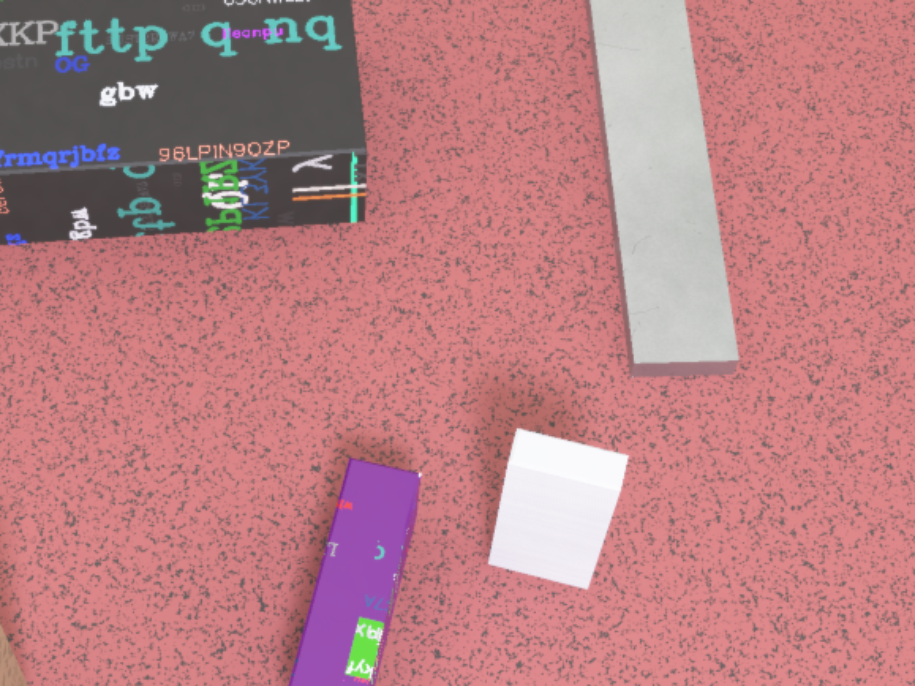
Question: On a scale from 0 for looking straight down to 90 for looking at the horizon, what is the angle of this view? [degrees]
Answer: 29

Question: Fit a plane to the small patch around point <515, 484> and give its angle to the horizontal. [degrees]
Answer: 90

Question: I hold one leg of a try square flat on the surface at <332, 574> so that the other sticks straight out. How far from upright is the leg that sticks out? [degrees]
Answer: 0

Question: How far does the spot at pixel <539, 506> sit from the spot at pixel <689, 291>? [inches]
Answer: 4.0

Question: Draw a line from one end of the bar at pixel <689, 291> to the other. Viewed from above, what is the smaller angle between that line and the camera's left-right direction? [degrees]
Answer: 86

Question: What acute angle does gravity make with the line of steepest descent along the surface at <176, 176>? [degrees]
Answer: 0

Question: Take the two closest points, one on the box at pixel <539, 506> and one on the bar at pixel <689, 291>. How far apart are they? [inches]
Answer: 2.2

